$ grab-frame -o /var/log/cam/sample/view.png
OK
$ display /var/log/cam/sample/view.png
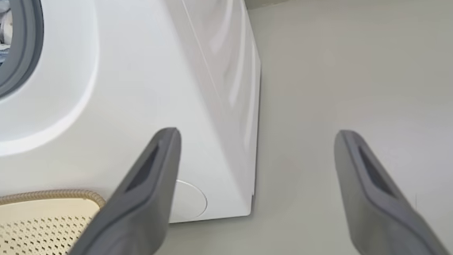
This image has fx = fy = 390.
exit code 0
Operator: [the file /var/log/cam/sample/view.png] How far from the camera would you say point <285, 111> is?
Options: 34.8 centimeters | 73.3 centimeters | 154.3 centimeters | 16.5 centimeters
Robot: 73.3 centimeters
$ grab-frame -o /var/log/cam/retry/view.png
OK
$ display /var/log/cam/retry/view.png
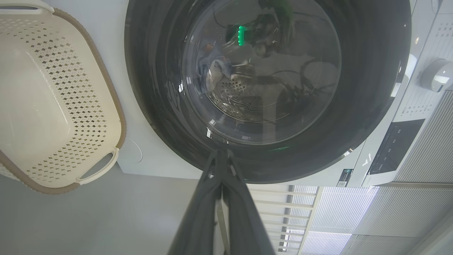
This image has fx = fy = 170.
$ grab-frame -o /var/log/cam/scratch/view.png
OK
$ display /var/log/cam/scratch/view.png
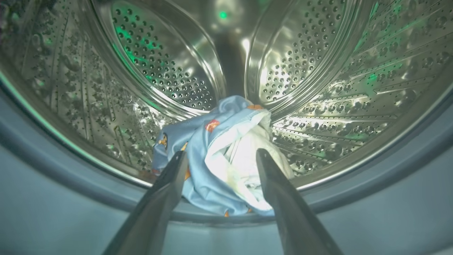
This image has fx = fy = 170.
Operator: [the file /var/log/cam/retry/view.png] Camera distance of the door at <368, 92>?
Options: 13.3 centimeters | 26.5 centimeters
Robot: 26.5 centimeters
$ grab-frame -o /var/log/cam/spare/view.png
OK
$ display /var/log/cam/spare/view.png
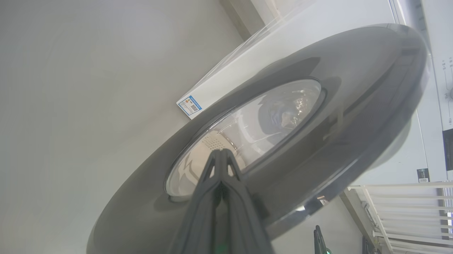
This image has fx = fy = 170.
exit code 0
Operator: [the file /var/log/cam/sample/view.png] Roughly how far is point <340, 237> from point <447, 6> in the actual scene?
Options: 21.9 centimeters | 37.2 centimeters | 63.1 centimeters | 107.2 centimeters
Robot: 63.1 centimeters
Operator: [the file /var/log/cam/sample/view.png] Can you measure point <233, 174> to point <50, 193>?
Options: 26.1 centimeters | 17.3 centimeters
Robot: 26.1 centimeters
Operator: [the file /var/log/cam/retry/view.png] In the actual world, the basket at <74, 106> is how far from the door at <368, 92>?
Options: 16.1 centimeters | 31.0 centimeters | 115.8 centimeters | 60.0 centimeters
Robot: 60.0 centimeters
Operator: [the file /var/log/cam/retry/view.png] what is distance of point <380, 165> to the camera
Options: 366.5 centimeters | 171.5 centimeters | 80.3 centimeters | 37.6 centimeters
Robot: 37.6 centimeters
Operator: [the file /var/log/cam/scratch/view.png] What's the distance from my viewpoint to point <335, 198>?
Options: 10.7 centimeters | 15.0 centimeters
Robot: 15.0 centimeters
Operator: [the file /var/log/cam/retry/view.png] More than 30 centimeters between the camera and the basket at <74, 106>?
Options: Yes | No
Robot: Yes
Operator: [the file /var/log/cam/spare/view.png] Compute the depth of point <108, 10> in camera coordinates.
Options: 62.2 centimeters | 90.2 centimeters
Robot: 62.2 centimeters
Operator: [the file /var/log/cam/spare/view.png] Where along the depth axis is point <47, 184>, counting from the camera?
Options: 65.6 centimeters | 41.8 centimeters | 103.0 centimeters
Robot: 41.8 centimeters
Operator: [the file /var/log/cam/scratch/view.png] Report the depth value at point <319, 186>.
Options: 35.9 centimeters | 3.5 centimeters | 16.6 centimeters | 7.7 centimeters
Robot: 16.6 centimeters
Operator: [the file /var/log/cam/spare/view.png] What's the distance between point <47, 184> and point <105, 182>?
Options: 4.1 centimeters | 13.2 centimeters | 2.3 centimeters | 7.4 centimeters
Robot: 13.2 centimeters
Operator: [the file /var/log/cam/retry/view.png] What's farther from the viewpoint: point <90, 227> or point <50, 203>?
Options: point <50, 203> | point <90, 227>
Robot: point <90, 227>
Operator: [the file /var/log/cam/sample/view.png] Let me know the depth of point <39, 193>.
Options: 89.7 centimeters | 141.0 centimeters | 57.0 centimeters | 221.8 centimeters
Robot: 57.0 centimeters
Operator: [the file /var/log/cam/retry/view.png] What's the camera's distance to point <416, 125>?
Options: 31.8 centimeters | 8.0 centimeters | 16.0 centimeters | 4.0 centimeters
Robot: 31.8 centimeters
